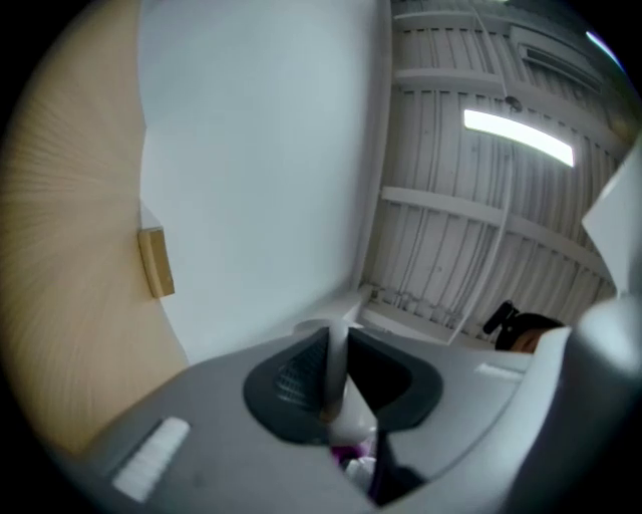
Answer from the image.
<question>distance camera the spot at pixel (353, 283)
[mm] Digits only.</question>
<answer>1930</answer>
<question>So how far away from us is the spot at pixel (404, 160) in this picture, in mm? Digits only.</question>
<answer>1609</answer>
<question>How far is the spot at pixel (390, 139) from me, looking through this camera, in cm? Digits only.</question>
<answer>146.7</answer>
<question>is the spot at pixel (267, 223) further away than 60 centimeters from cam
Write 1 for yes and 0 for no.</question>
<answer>1</answer>
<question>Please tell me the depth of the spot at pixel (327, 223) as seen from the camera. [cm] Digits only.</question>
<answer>124.1</answer>
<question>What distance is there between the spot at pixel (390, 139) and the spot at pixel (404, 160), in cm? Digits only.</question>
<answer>32.0</answer>
